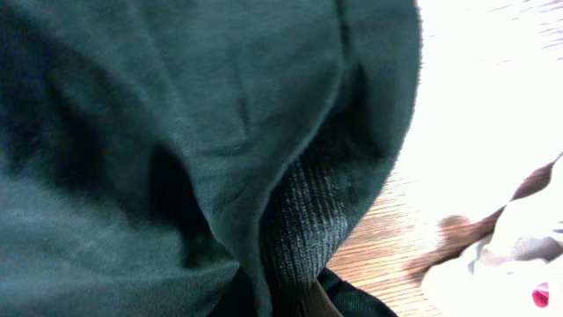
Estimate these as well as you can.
what is distance between pixel [23, 206] and the black fabric seen at [176, 132]
Give it in centimeters. Number only. 6.5
How far does the black fabric seen at [176, 132] lie from the point of view of this shot (centimeters)? Number only. 10.2
how far is pixel [244, 86] from pixel [241, 81] in real life
Give it in centimeters. Number only. 0.2
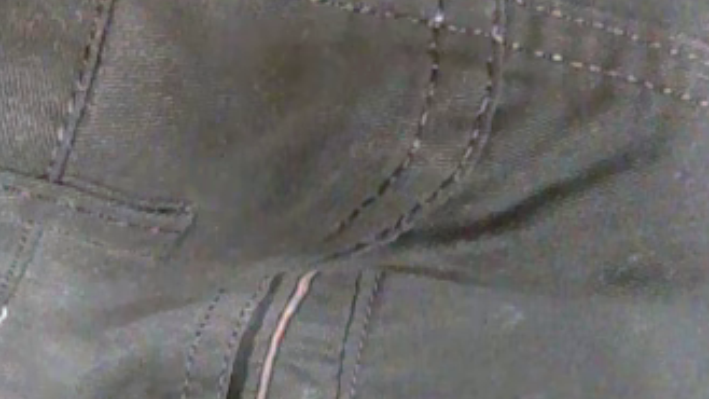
what is distance between pixel [509, 59] and the clothes seen at [315, 136]
Give it in centimeters. Number only. 4.7
How far does the clothes seen at [315, 136] lie from the point of view of this shot (centimeters)? Number only. 15.4
how far is pixel [490, 384] from pixel [54, 184] in real life
Give it in centimeters. Number only. 12.0
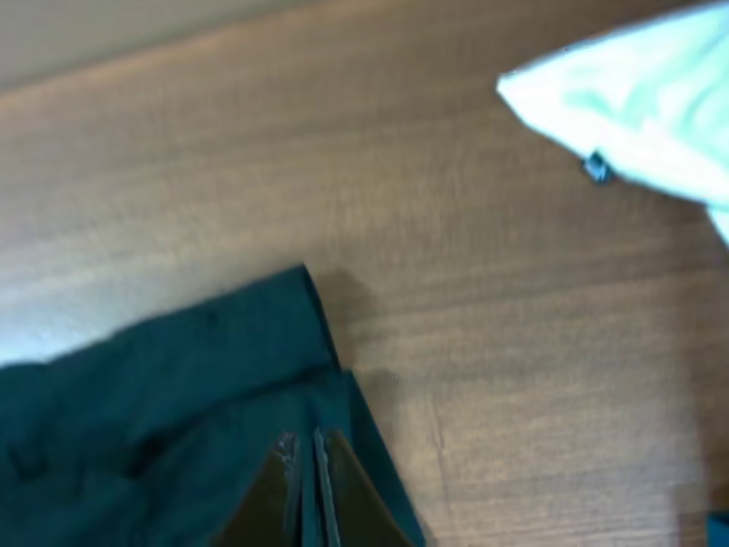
what is distance between pixel [416, 169] and the white garment seen at [687, 107]
Give it in centimeters. Number only. 14.9
How far does the shorts seen at [111, 411] lie from the point of view of this shot (centimeters)? Number only. 26.2
how far is pixel [205, 265] from the shorts seen at [111, 411] in real life
Give it in centimeters. Number only. 10.0
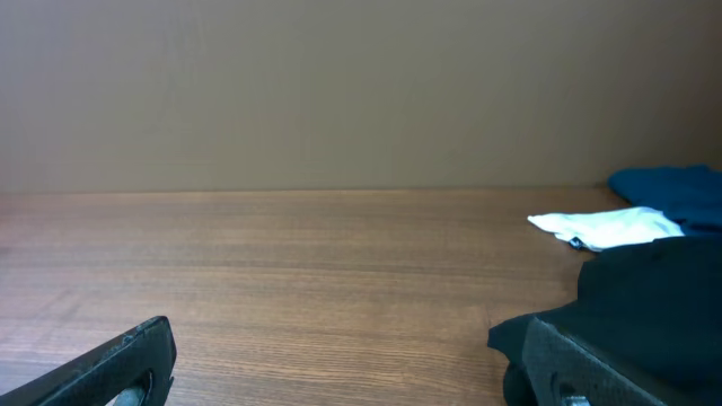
what is distance between pixel [342, 283] and the black garment seen at [660, 299]
Give it in centimeters. Number only. 28.8
How far does pixel [234, 53] lie from the point of view of this shot (centimeters)? Number only. 55.2
how far is pixel [288, 91] from pixel [218, 309] in real life
Give it in centimeters. Number only. 34.2
